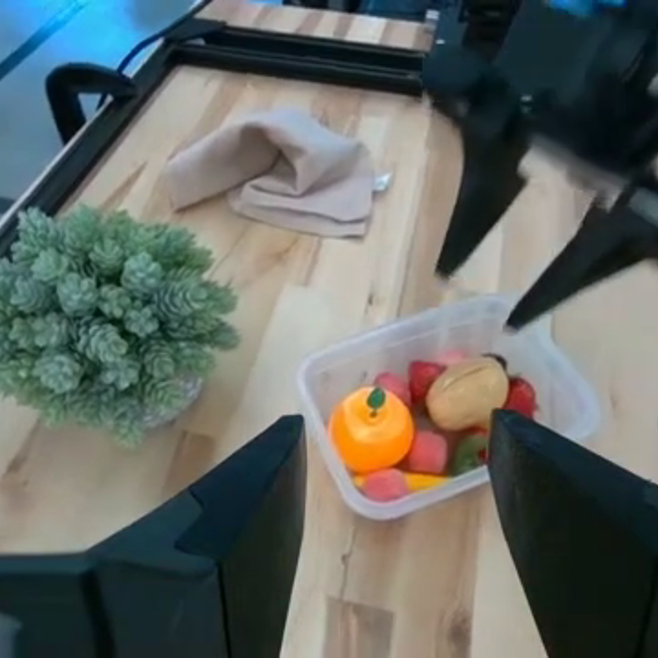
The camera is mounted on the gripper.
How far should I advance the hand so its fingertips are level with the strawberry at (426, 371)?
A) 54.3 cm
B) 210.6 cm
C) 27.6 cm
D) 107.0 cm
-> C
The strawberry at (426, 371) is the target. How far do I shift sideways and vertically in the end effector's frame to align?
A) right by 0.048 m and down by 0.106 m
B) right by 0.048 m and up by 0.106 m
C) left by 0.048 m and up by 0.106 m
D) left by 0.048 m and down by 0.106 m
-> A
